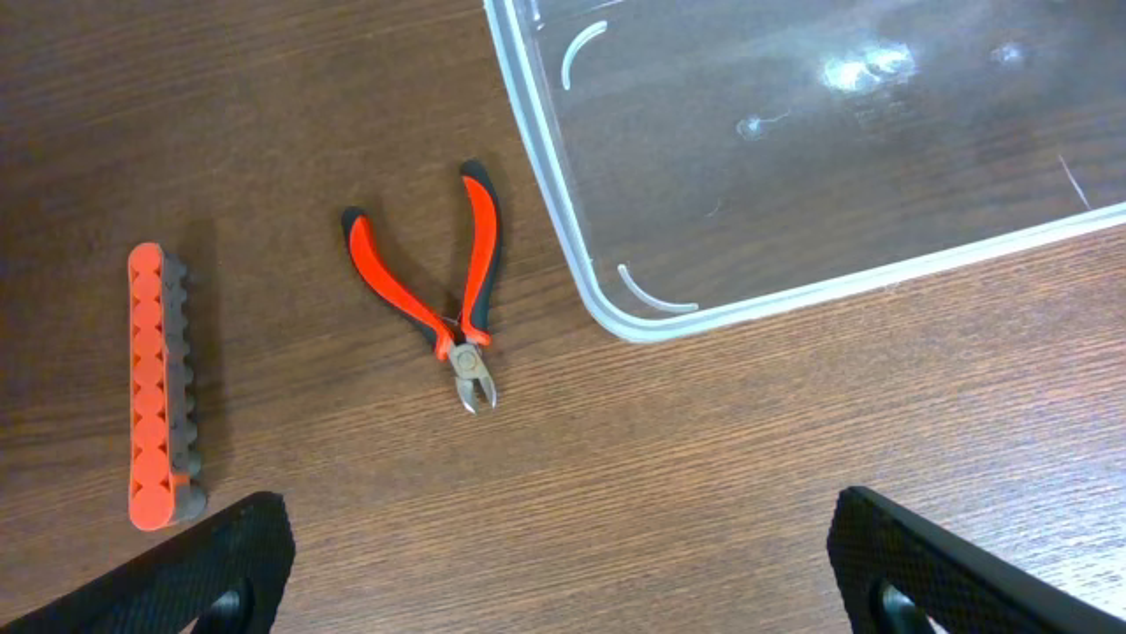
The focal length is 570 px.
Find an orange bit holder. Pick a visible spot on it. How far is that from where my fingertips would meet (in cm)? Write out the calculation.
Where the fingertips would meet: at (559, 521), depth ~ 9.5 cm
Orange bit holder: at (166, 495), depth ~ 22.7 cm
Forward = object depth - fingertip depth = 22.7 - 9.5 = 13.2 cm
Right of the fingertips ~ -15.9 cm
Down from the fingertips ~ 3.7 cm
Straight-line distance = sqrt(forward**2 + right**2 + down**2) = sqrt(13.2**2 + (-15.9)**2 + 3.7**2) = 21.0 cm
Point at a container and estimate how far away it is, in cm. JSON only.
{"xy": [796, 152], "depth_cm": 25.7}
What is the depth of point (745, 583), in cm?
22.6
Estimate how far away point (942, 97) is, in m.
0.256
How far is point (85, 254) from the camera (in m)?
0.276
